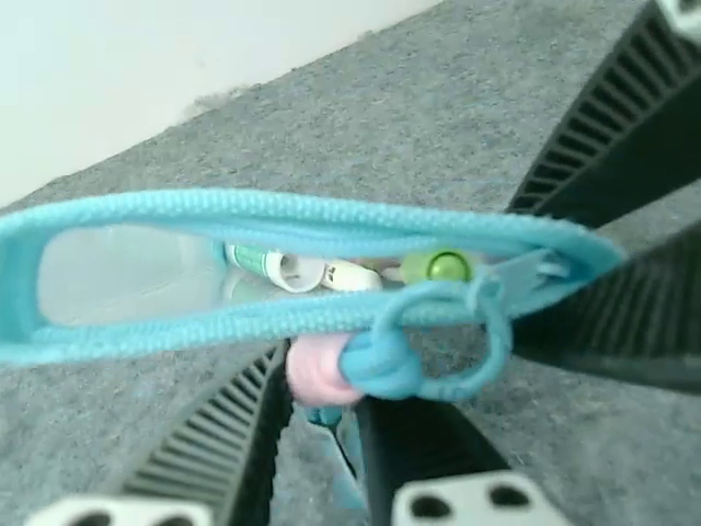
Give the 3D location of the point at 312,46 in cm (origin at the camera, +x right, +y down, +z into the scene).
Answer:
(-2.8, -16.6, 37.3)

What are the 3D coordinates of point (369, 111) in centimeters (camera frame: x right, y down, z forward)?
(1.3, -10.0, 31.9)

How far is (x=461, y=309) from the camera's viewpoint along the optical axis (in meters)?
0.09

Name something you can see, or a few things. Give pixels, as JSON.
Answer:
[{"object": "stationery", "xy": [286, 269]}, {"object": "zip", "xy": [275, 214]}]

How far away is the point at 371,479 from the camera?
0.269 feet

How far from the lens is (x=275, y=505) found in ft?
0.65

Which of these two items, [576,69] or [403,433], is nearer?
[403,433]

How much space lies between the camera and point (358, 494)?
0.19m

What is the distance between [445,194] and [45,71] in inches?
10.64

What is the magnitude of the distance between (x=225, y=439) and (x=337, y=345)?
0.03 metres

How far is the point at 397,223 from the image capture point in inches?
3.91

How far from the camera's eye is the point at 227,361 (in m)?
0.24

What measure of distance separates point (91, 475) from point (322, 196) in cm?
18.1

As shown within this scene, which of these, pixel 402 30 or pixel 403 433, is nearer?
pixel 403 433

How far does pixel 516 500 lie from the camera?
0.07 meters

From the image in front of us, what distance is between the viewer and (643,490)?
167 mm

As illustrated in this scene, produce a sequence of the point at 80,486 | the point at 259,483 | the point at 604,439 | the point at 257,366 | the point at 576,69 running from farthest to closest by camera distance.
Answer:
the point at 576,69 > the point at 80,486 > the point at 604,439 > the point at 257,366 > the point at 259,483

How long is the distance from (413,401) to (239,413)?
0.04 meters
